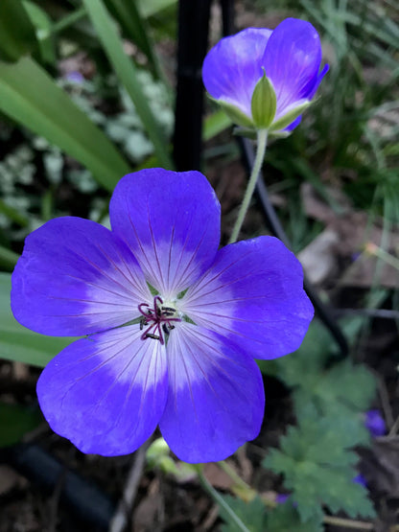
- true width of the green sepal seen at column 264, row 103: 0.005 meters
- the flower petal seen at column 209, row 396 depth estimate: 0.138 meters
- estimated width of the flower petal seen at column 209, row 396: 0.018 meters
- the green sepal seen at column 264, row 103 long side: 0.011 meters
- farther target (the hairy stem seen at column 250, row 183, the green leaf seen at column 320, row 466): the green leaf
